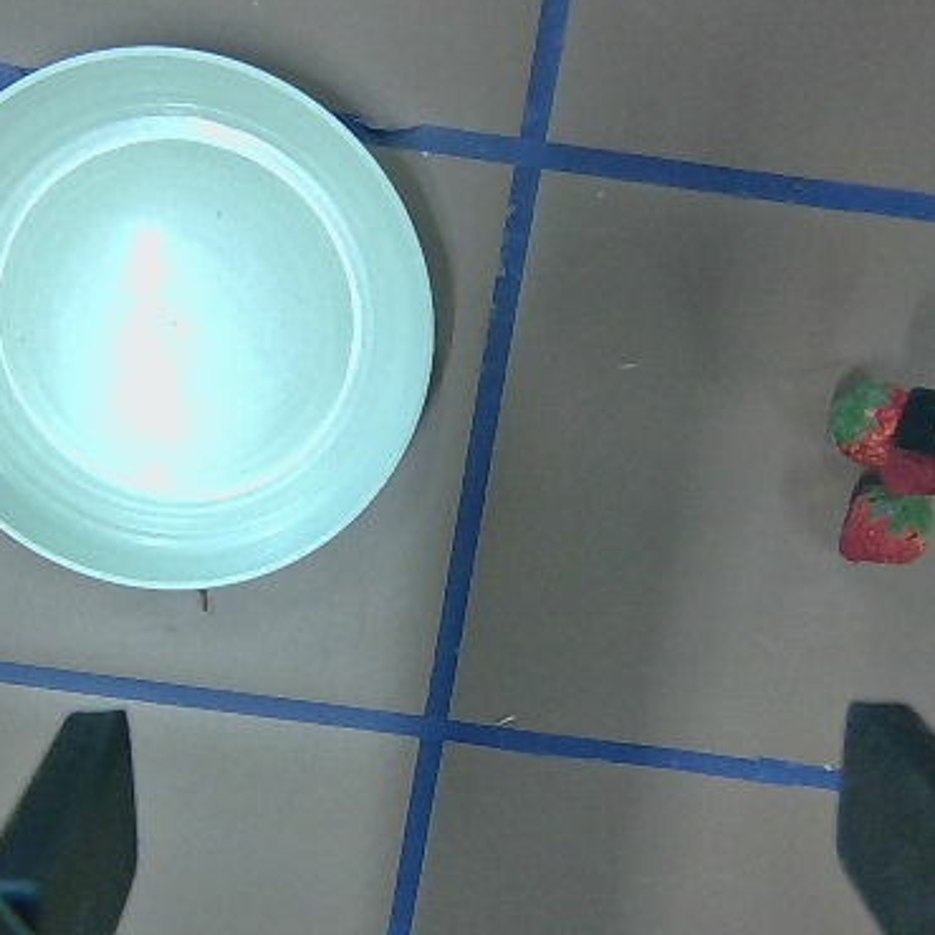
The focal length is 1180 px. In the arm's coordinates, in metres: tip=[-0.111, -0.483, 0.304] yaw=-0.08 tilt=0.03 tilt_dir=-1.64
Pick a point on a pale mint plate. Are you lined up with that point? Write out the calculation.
Pale mint plate: pixel (162, 322)
Where the gripper would land: (446, 361)
Gap right in the image ≈ -0.107 m
Gap up in the image ≈ 0.018 m
Image right, in the arm's axes = (cos(yaw), sin(yaw)) = (cos(-0.08), sin(-0.08)) = (0.997, -0.080)
Image up, in the arm's axes = (-sin(yaw), cos(yaw)) = (0.080, 0.997)
Move = gap right * image right + gap up * image up = -0.107 * (0.997, -0.080) + 0.018 * (0.080, 0.997) = (-0.105, 0.027) m
Goal = tip + move = (-0.111, -0.483) + (-0.105, 0.027) = (-0.216, -0.456) m
Length of the move = sqrt((-0.105)^2 + 0.027^2) = 0.108 m
Lined up (within 0.02 m)? 0.108 >= 0.02, so no
